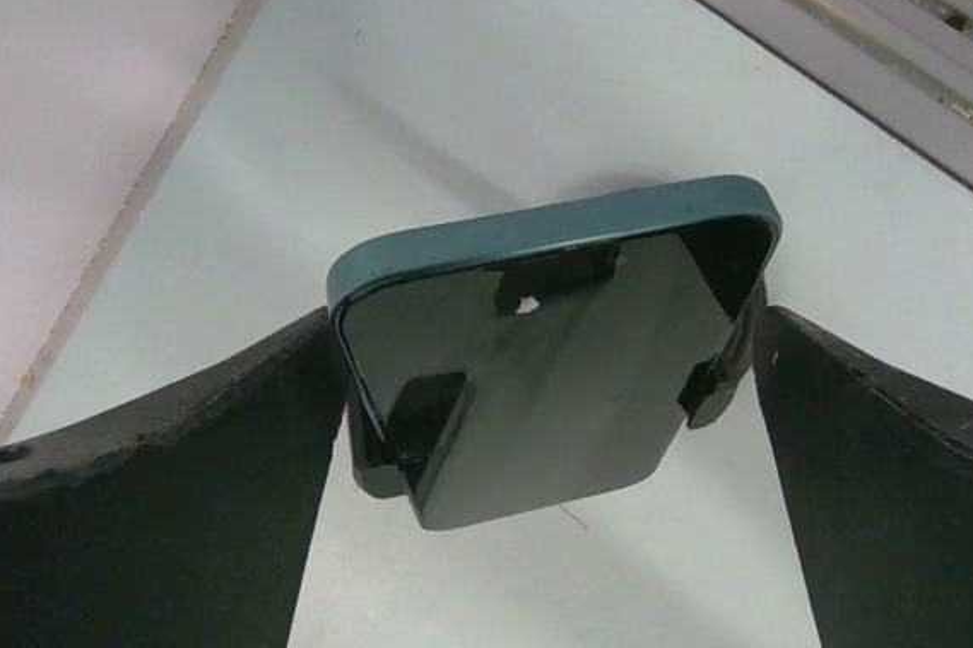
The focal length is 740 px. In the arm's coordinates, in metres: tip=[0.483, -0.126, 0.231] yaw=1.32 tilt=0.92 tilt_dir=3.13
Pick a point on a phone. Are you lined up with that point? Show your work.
Phone: pixel (532, 322)
Where the gripper would land, going straight down: (548, 327)
Gap right in the picture ≈ 0.004 m
Gap up in the picture ≈ 0.003 m
Picture right, in the arm's axes = (cos(yaw), sin(yaw)) = (cos(1.32), sin(1.32)) = (0.248, 0.969)
Picture up, in the arm's axes = (-sin(yaw), cos(yaw)) = (-0.969, 0.248)
Move = gap right * picture right + gap up * picture up = 0.004 * (0.248, 0.969) + 0.003 * (-0.969, 0.248) = (-0.002, 0.005) m
New position = tip + move = (0.483, -0.126) + (-0.002, 0.005) = (0.481, -0.121) m
Distance to move = sqrt((-0.002)^2 + 0.005^2) = 0.005 m
Lined up (within 0.02 m)? 0.005 < 0.02, so yes
